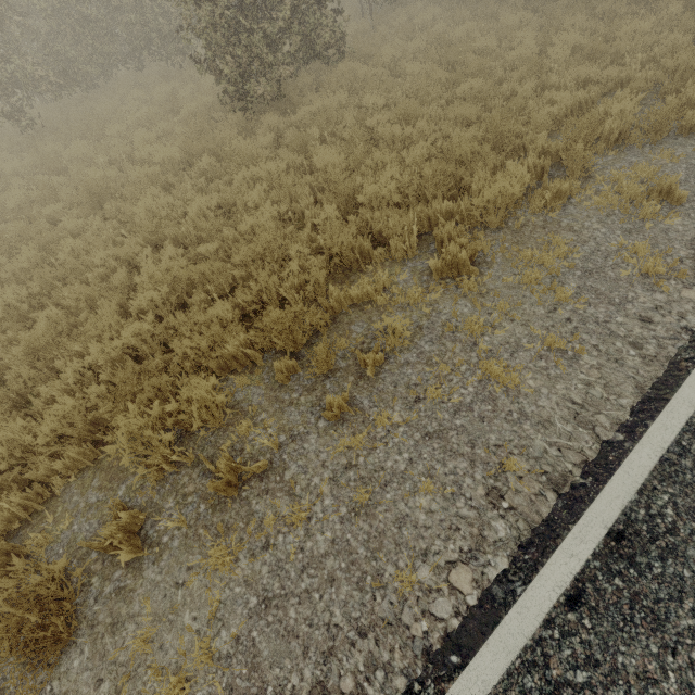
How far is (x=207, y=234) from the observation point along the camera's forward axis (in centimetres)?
644

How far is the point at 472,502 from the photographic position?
302 centimetres

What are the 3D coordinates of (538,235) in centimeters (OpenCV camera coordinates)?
(270, -159, 493)

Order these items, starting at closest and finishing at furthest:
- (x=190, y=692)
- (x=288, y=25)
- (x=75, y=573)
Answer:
(x=190, y=692) < (x=75, y=573) < (x=288, y=25)

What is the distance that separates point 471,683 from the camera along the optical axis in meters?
2.25

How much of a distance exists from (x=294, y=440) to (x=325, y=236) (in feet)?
10.5

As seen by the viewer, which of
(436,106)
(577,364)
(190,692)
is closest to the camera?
(190,692)

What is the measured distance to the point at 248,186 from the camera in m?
7.28

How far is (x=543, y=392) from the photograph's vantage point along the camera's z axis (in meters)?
3.51

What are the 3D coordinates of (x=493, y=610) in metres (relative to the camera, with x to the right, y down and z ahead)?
(1.04, 1.88, 2.48)

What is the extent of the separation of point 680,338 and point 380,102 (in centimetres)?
776

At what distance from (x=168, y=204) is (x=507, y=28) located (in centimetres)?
1060

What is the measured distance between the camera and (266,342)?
173 inches

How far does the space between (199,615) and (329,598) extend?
1.11m

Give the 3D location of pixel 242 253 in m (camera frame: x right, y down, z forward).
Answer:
(-1.59, -1.43, 5.27)

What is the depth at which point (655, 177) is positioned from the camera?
5230 mm

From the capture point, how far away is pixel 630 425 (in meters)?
3.10

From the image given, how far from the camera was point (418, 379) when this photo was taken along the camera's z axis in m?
3.81

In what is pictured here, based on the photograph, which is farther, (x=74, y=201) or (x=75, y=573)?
(x=74, y=201)

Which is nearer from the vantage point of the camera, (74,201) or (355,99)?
(74,201)

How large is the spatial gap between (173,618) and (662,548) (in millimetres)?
3807

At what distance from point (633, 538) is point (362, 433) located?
2227 mm

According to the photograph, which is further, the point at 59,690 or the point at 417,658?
the point at 59,690
